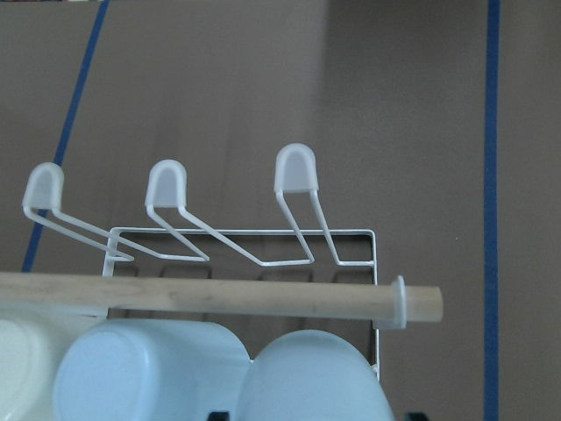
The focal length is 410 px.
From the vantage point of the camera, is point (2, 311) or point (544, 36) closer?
point (2, 311)

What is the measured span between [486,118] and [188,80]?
278 millimetres

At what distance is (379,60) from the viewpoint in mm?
377

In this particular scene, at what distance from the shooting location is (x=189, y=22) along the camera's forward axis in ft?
1.378

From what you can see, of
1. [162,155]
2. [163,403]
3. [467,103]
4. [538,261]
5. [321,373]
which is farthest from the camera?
[162,155]

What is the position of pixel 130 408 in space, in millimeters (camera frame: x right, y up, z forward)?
(-63, -83, 169)

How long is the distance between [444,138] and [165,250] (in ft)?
0.857

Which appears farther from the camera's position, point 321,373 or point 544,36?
point 544,36

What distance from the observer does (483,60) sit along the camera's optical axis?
0.362 meters

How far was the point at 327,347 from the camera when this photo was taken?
6.68 inches

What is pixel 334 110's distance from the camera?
0.370 metres

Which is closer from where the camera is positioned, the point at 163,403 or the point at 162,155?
the point at 163,403

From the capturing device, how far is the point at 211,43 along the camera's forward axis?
409mm

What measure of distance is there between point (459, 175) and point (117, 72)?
13.60 inches

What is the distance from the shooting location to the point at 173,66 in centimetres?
40.9

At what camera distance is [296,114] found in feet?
1.228

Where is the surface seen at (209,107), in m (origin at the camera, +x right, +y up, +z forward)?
(-0.070, 0.098, 0.390)

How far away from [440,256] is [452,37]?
20.4 cm

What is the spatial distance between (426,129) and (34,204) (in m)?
0.299

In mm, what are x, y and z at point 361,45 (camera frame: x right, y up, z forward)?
(76, 155, 384)

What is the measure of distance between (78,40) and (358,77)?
0.302 m

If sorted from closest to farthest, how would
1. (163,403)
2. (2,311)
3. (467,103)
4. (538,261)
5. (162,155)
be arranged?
(163,403) < (2,311) < (538,261) < (467,103) < (162,155)

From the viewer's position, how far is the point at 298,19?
40.2cm
